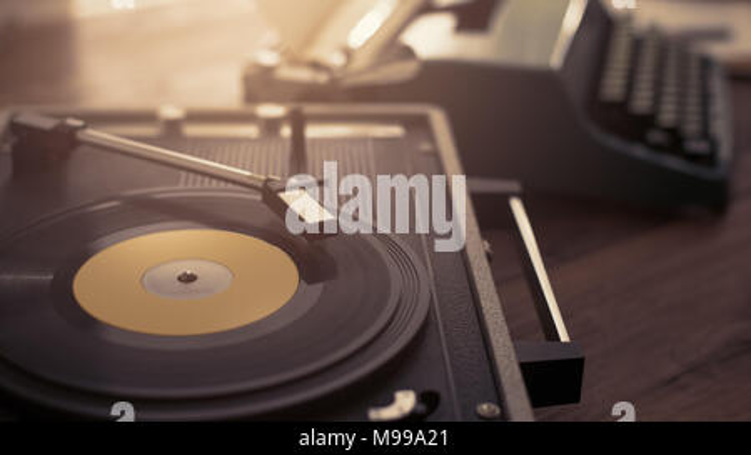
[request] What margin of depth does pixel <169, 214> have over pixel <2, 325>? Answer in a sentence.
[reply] Taking pixel <2, 325> as the reference, pixel <169, 214> is farther away by 8.3 cm.
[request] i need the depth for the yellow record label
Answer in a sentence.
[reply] The yellow record label has a depth from the camera of 53.3 cm.
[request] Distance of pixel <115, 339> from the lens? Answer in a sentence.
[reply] The range from the camera to pixel <115, 339> is 49.2 cm.
